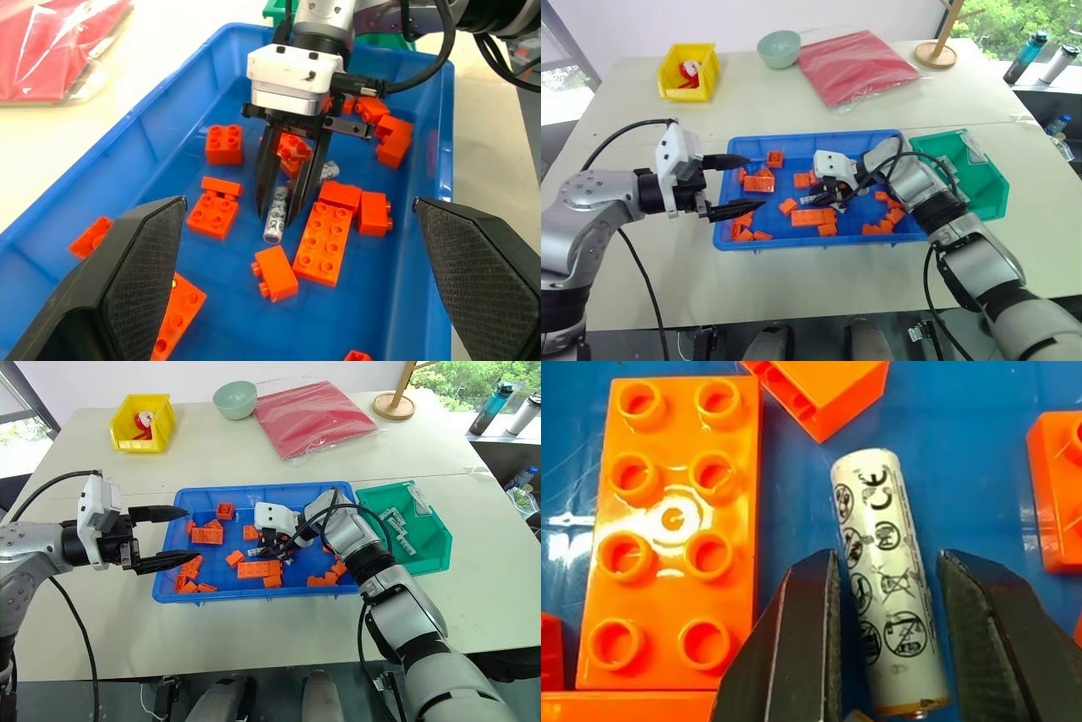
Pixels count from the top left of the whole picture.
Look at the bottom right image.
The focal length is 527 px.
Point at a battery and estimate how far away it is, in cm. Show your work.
Pixel: (886, 581)
Edge pixels: (852, 590), (925, 577)
Apparent size = √((925 − 852)² + (590 − 577)²) = 74 px
True size ≈ 1.4 cm
Depth = focal length × true size ÷ apparent size = 527 × 1.4 ÷ 74 = 10.0 cm
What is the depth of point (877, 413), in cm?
11.7
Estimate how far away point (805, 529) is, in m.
0.110
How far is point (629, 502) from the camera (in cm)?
9.6
